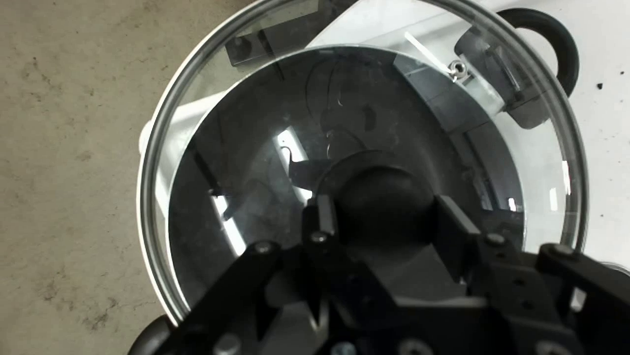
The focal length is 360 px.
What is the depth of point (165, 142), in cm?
22.1
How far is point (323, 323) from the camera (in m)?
0.108
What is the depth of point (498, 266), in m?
0.104
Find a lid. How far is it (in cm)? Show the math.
Pixel: (327, 82)
Endpoints: (139, 176), (566, 97)
Span in pixels = sqrt((566 - 139)^2 + (176 - 97)^2) = 434 px
Physical span: about 25.6 cm
Depth = focal length * physical span / span in pixels = 360 * 25.6 / 434 = 21.2 cm
